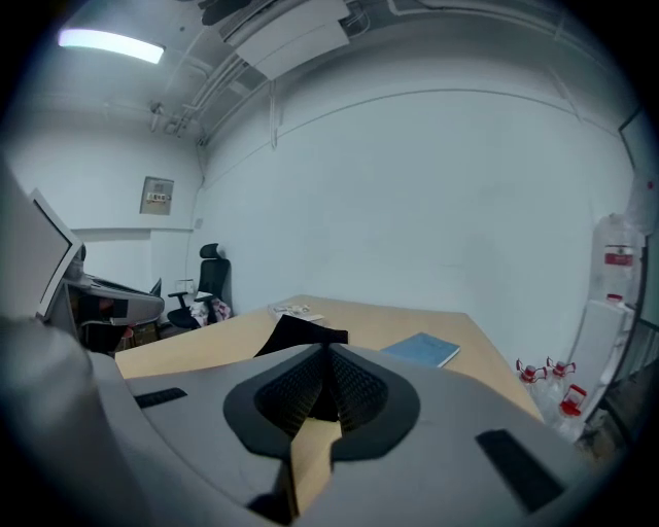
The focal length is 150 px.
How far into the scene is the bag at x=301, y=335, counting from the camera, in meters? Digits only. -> 0.462
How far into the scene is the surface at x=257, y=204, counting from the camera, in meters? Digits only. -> 1.266
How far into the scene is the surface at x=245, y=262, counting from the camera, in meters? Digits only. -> 1.388
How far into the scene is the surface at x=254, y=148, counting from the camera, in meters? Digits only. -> 1.269
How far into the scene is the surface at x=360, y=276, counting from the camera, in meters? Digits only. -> 0.878
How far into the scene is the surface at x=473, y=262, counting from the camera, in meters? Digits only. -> 0.595
